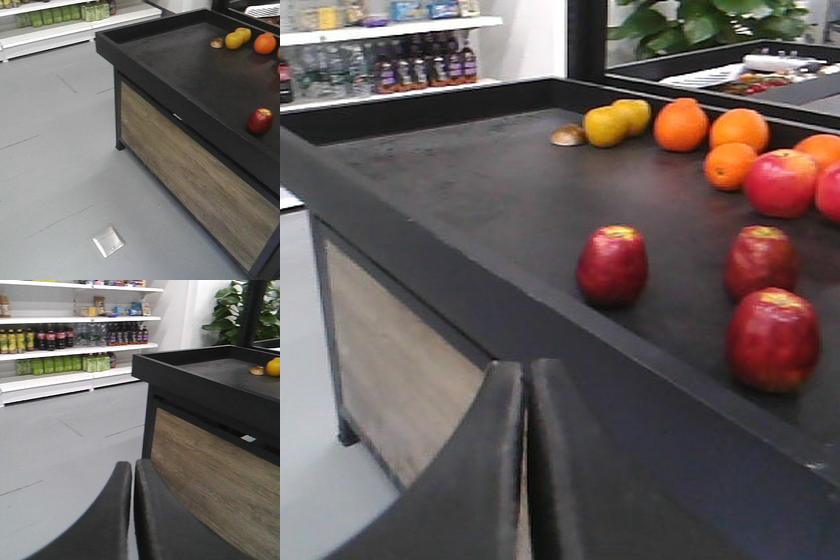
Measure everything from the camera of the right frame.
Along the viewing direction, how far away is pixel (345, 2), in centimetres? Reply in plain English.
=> Looking through the camera, pixel (345, 2) is about 294.4 cm away.
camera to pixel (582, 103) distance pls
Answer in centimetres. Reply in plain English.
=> Relative to the camera, pixel (582, 103) sits at a depth of 151.8 cm.
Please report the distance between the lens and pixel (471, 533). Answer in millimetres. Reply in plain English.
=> Seen from the camera, pixel (471, 533) lies at a depth of 68 mm.
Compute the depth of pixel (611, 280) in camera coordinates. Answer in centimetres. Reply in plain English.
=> From the lens, pixel (611, 280) is about 66.8 cm away.
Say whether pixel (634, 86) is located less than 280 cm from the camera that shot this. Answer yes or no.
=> Yes
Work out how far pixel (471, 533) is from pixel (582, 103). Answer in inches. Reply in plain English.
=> As the crow flies, pixel (471, 533) to pixel (582, 103) is 59.6 in.
